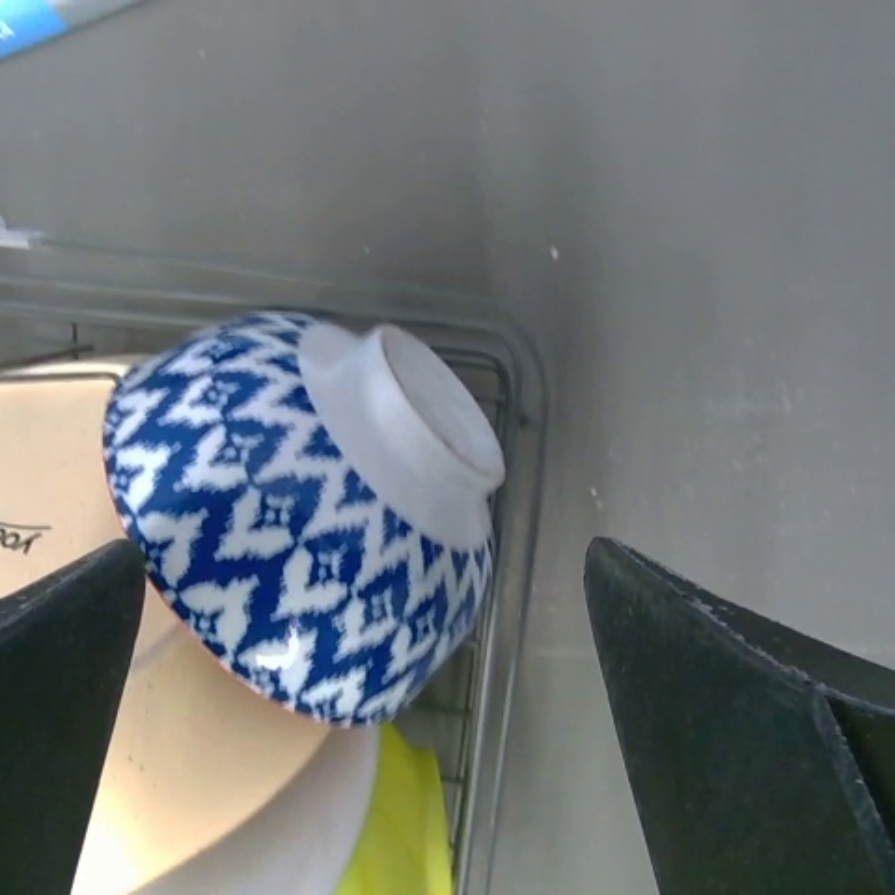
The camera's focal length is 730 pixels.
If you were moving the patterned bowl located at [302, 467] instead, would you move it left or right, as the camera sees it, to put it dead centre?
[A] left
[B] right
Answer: B
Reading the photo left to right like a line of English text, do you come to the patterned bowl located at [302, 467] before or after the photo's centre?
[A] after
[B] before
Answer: B
